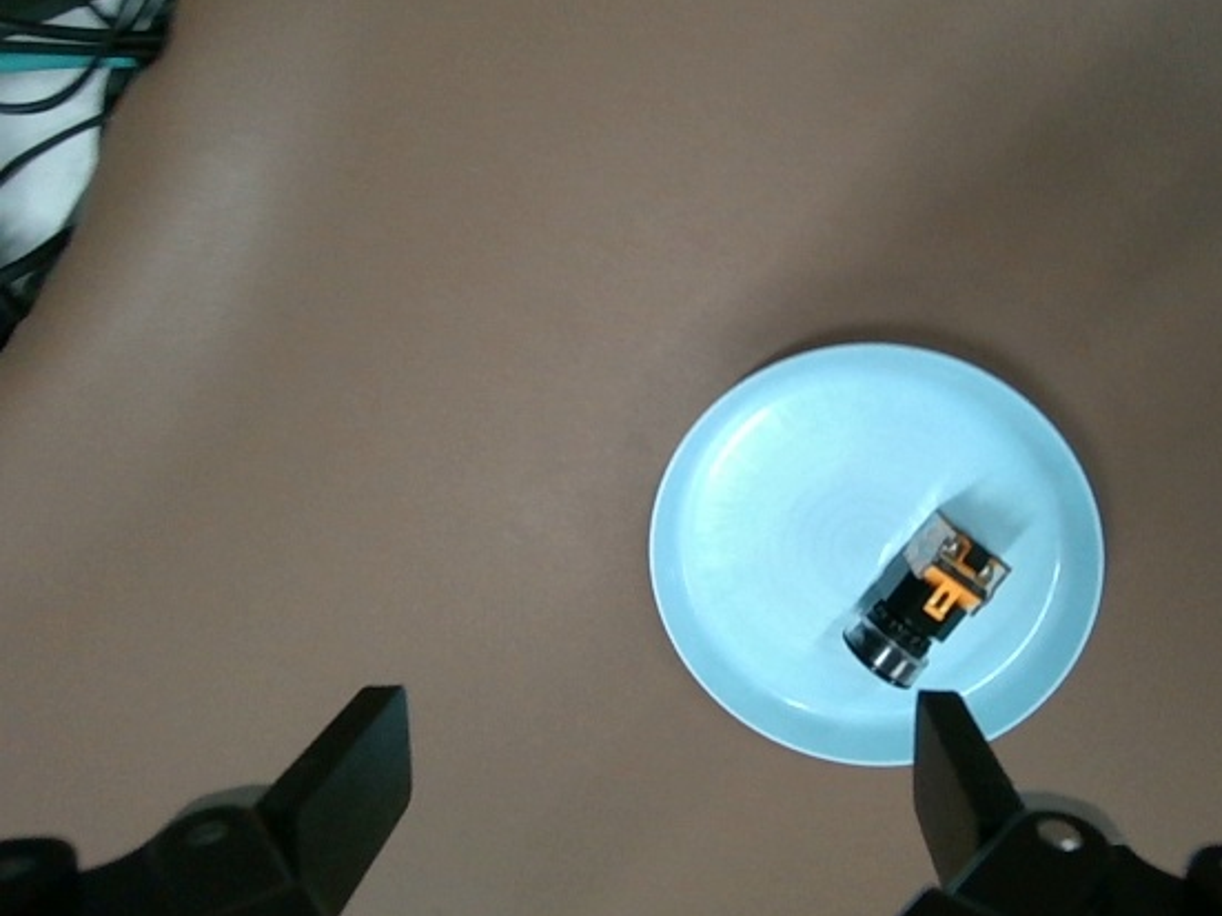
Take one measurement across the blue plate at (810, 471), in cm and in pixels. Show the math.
True span ≈ 18.4 cm
Opposite edges: (661, 618), (1087, 487)
Span in the image = √((1087 − 661)² + (618 − 487)²) = 446 px
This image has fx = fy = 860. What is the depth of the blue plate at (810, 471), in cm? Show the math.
Depth = focal length × true span ÷ span in the image = 860 × 18.4 ÷ 446 = 35.5 cm
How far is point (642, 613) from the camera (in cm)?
39.6
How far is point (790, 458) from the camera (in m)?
0.36
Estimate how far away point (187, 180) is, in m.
0.39
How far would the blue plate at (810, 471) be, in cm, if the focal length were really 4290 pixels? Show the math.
Depth = focal length × true span ÷ span in the image = 4290 × 18.4 ÷ 446 = 177.0 cm
